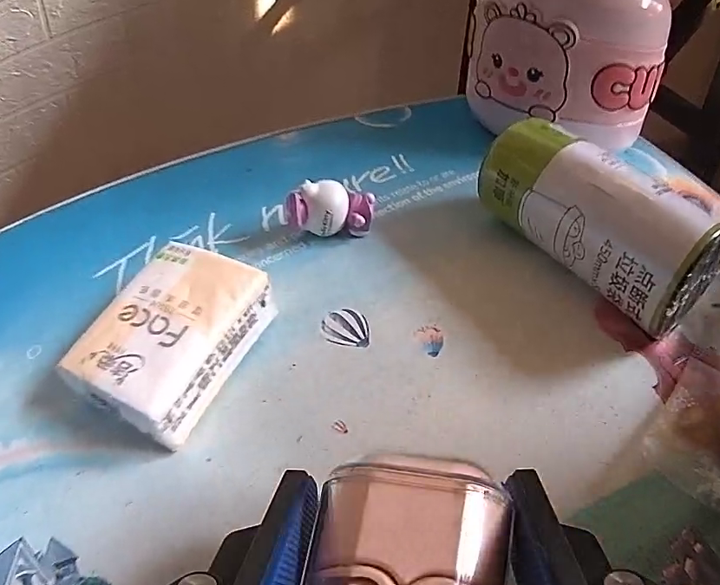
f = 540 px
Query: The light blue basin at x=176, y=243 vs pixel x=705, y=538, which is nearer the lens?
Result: Not visible.
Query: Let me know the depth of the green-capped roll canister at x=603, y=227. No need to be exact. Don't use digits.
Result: One hundred sixty-eight millimetres.
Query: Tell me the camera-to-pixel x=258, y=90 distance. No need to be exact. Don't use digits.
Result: Seven hundred fifteen millimetres.
